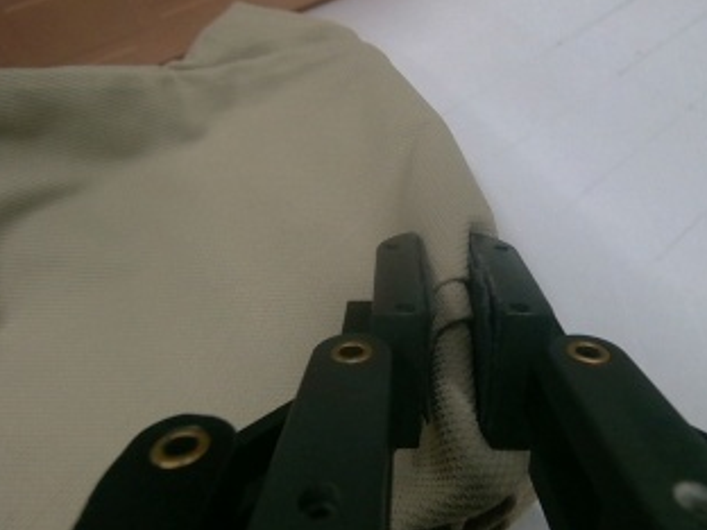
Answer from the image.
beige cloth position in the image = 150,286
Distance (pixel 19,114, pixel 304,121) = 9 centimeters.
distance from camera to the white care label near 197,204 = Not found.
